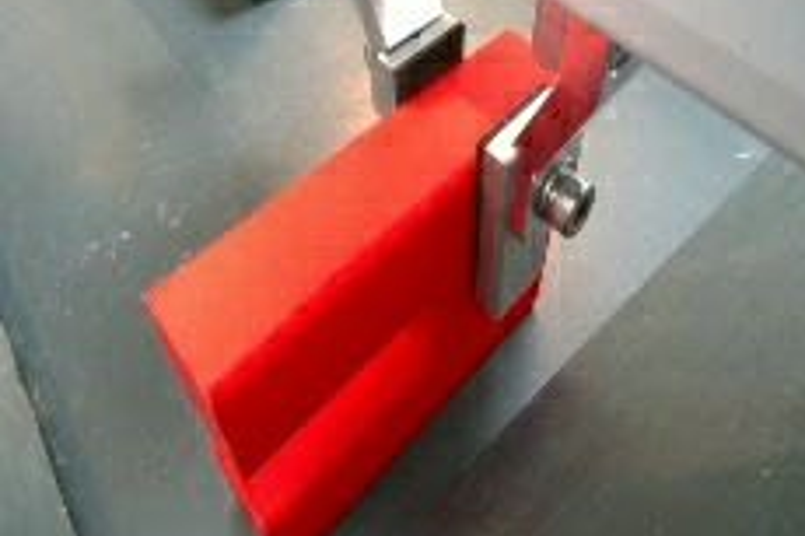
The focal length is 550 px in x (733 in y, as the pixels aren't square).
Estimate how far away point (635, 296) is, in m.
0.17
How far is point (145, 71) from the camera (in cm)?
23.5
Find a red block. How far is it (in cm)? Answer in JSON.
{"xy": [316, 338], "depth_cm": 10.9}
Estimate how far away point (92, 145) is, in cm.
21.3
